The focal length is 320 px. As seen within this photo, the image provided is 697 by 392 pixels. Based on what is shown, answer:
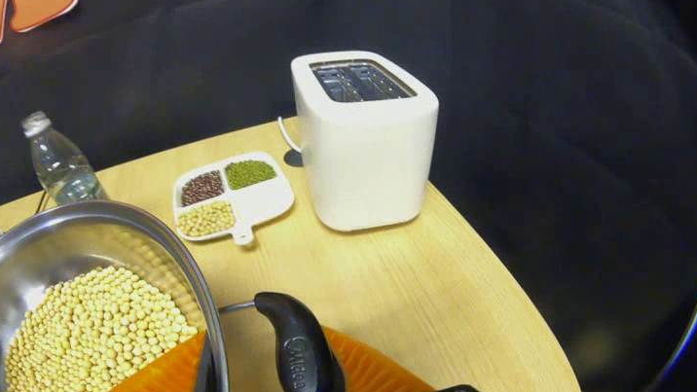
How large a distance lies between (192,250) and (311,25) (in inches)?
20.40

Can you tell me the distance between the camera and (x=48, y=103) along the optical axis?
1.213ft

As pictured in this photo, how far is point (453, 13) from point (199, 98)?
606 millimetres

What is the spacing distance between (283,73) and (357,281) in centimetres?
49.2

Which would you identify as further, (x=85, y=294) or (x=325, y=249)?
(x=325, y=249)

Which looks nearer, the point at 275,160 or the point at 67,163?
the point at 67,163

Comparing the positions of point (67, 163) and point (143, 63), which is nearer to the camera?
point (67, 163)

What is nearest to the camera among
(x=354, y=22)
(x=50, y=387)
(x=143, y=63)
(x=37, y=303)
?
(x=50, y=387)

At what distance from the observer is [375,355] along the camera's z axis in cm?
11.2

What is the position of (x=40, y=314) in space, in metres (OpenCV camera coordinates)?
(-0.237, 0.116, 0.140)

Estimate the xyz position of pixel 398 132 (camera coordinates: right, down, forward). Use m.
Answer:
(0.045, -0.060, 0.260)

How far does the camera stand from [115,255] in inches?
7.22

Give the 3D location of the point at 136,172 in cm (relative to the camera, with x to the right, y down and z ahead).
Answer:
(-36.0, -4.7, 44.6)

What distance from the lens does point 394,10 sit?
568 millimetres

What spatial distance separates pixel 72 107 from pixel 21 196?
0.304 metres

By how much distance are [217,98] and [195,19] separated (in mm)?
190

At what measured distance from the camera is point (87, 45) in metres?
0.354

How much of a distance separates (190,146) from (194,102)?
0.368 ft

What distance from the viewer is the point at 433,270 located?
0.972 feet

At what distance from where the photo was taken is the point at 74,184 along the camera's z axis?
221mm

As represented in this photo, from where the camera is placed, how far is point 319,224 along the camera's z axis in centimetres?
35.1

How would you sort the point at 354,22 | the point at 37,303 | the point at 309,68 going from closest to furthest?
the point at 37,303, the point at 309,68, the point at 354,22

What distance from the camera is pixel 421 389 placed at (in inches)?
3.33
